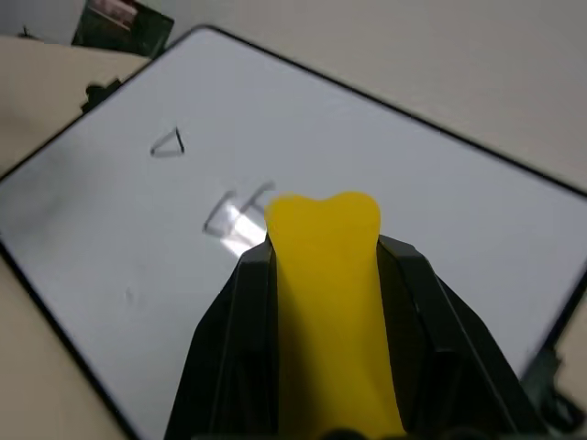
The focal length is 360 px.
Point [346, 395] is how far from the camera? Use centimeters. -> 8.0
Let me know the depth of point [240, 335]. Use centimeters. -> 6.2
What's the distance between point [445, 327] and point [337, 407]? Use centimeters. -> 3.2
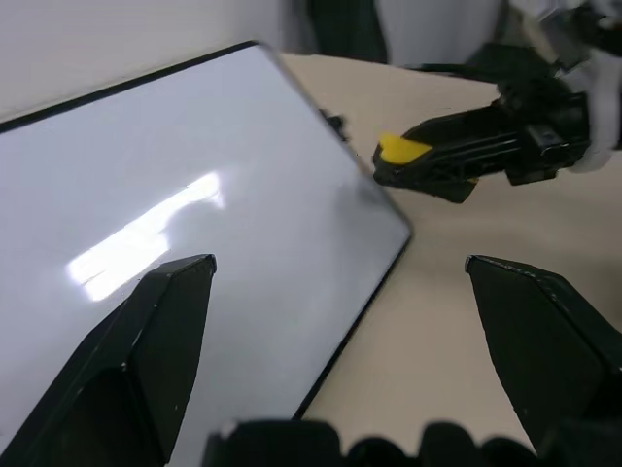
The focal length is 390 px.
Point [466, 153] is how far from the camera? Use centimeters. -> 21.8
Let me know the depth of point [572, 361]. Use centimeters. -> 6.5
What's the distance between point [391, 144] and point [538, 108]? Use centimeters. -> 8.3
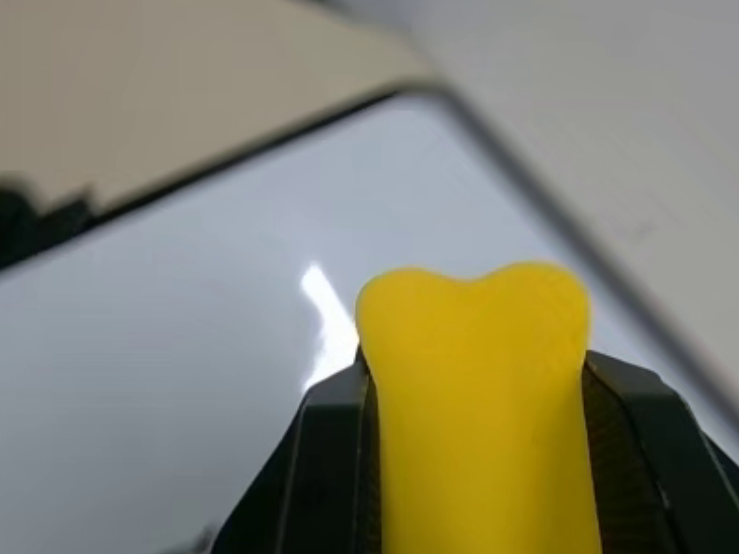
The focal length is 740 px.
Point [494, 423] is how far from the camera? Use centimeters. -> 9.2
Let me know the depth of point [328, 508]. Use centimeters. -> 6.6
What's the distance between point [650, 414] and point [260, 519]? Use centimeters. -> 4.2
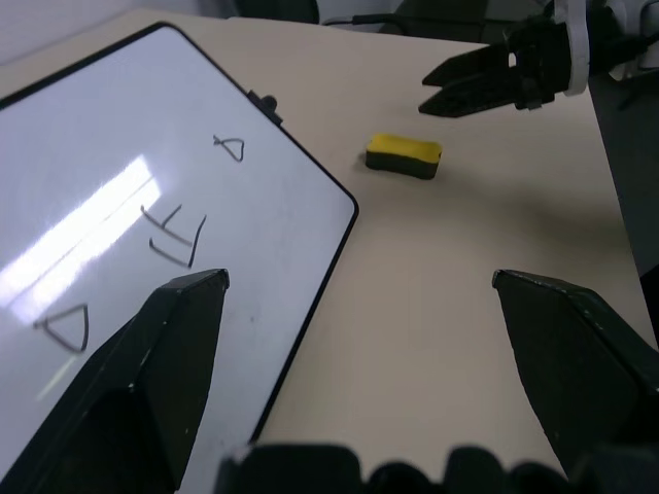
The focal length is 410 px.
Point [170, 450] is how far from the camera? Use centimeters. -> 6.6
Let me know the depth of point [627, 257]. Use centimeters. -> 32.0
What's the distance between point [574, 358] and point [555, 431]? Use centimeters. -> 1.6
